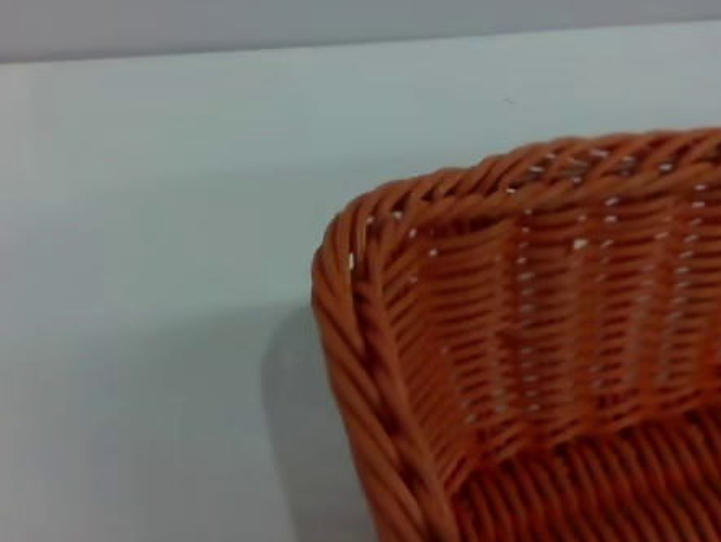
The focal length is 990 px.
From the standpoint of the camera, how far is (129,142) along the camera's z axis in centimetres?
46.5

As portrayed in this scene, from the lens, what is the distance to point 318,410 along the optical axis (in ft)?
1.22

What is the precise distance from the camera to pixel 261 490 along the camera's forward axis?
348 mm

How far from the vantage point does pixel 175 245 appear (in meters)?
0.42

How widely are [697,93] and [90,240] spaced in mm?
322

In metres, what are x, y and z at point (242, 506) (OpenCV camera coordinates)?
(-0.041, 0.082, 0.343)

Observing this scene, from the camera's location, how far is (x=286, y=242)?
0.43 metres

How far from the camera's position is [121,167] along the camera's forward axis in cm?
45.2

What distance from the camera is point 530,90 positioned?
52.3cm

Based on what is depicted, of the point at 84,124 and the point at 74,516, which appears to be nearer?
the point at 74,516

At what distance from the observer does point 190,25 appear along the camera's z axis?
0.52m

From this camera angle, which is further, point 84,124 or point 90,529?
point 84,124

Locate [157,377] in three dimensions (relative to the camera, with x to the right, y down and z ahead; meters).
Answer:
(-0.078, 0.041, 0.375)

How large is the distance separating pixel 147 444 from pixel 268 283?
9.0 cm

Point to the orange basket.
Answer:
(607,384)

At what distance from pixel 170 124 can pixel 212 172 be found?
0.04 metres

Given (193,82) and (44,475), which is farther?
(193,82)

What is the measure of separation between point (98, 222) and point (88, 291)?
3.9 centimetres
